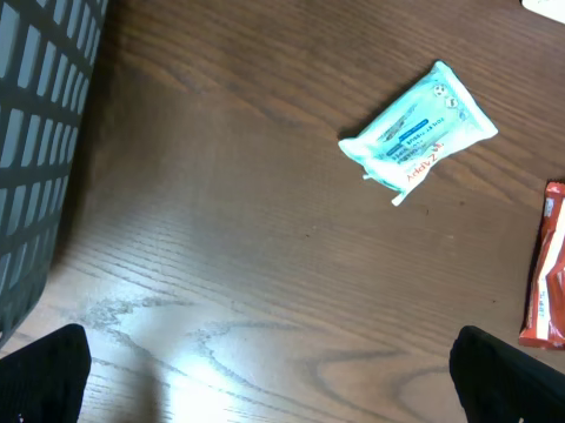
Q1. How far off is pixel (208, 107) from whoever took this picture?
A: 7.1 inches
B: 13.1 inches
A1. B

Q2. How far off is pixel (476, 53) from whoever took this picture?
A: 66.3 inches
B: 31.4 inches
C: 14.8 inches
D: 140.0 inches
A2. C

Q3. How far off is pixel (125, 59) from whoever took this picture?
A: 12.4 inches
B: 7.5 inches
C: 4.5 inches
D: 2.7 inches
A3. A

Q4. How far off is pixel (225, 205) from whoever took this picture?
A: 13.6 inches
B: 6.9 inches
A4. A

